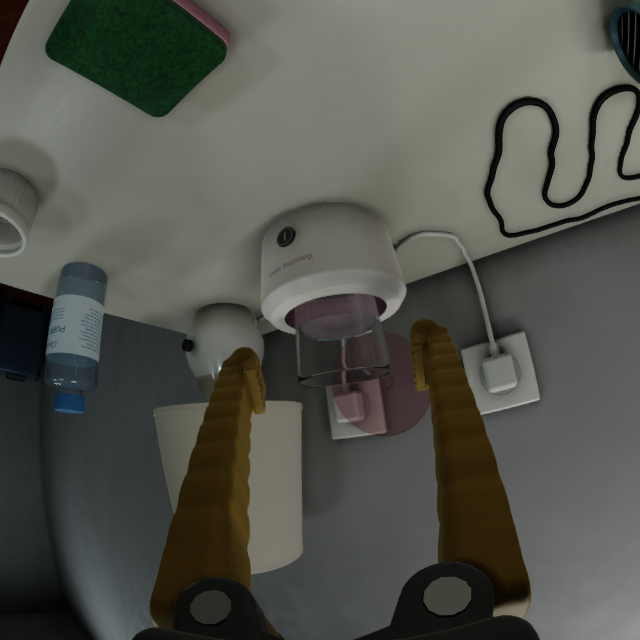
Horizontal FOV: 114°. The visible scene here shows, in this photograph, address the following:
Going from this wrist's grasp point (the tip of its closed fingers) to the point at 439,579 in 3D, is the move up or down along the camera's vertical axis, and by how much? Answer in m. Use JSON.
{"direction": "down", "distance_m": 0.019}

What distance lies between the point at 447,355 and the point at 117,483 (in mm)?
1111

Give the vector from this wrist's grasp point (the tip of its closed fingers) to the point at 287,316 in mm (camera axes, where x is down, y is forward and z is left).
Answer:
(-33, 69, 42)

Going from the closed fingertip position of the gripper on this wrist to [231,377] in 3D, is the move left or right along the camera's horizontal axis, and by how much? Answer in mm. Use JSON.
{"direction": "left", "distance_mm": 66}

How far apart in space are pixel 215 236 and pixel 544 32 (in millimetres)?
308

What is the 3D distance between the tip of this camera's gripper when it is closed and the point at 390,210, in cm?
14.7

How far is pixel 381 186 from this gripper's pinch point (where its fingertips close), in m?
0.145

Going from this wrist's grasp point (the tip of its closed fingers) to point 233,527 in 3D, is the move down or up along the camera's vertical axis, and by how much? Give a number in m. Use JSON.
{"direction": "down", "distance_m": 0.032}

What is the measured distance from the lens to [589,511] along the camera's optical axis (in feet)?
0.760

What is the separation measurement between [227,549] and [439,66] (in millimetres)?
242

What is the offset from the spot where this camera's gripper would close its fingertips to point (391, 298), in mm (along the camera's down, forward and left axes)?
(-48, 33, -48)

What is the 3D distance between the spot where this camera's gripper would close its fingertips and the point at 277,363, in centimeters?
31.9

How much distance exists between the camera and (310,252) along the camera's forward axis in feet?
0.779

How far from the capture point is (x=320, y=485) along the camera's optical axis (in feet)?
1.440

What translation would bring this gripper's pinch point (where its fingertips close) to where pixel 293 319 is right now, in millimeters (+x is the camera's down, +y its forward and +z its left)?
(-30, 79, 37)

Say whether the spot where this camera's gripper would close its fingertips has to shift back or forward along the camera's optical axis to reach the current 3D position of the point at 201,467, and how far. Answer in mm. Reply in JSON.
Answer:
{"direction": "back", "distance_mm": 130}

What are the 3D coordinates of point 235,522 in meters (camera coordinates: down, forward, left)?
(0.064, 0.086, 0.027)

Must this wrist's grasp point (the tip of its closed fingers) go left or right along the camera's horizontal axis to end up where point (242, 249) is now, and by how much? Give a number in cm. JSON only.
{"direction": "left", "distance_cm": 8.9}

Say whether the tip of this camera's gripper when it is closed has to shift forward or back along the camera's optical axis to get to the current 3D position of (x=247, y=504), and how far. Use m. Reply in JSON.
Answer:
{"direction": "back", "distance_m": 0.122}

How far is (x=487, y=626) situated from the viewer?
0.027 meters
